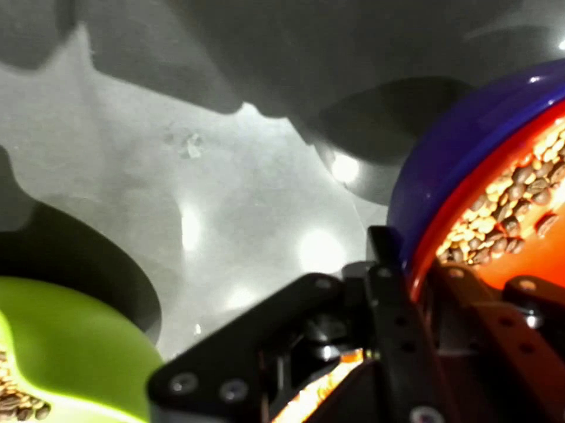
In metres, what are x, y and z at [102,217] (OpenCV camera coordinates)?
(-0.090, 0.003, 0.225)

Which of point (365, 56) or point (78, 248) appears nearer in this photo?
point (365, 56)

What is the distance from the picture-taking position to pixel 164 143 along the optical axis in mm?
207

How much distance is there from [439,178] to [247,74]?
111 millimetres

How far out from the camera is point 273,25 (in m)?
0.18

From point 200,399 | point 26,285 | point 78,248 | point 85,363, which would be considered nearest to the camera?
point 200,399

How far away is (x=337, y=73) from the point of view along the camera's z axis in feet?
0.66

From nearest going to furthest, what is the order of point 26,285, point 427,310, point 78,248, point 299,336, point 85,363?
point 299,336
point 427,310
point 85,363
point 26,285
point 78,248

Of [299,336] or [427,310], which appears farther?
[427,310]

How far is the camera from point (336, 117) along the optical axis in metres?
0.21

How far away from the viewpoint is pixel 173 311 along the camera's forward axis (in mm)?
274

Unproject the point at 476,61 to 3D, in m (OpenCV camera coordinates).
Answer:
(0.098, -0.076, 0.210)

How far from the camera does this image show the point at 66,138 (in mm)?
198

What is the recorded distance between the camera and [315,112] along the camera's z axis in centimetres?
21.1

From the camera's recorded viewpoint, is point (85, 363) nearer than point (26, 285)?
Yes

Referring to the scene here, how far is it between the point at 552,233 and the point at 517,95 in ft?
0.36

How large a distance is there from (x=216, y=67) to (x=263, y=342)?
133 mm

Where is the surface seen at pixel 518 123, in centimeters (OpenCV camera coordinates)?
(6.1, -2.3, 10.7)

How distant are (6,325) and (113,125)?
9.2 cm

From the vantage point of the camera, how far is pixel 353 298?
12.2 centimetres

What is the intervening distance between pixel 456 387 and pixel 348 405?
0.02 meters

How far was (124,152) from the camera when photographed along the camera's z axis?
0.678ft

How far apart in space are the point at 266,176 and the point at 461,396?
6.40 inches
